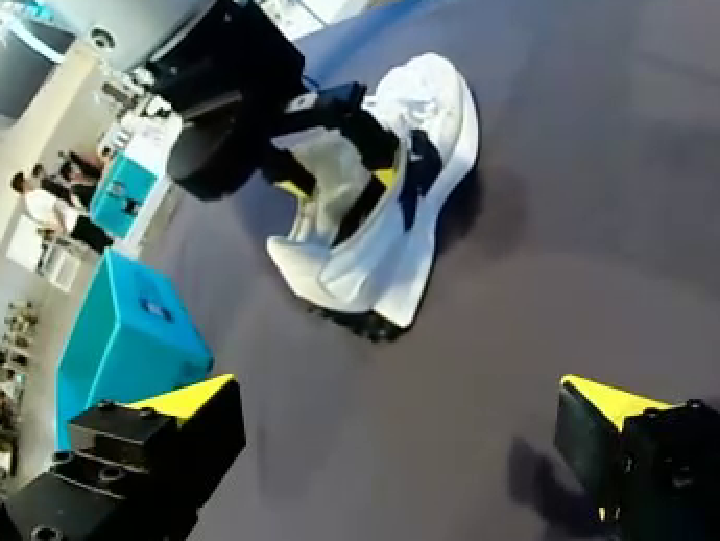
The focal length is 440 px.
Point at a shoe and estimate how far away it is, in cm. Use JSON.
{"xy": [370, 270], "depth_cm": 34.2}
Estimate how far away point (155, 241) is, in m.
0.965
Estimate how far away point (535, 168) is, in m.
0.353
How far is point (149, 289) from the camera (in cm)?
63.8
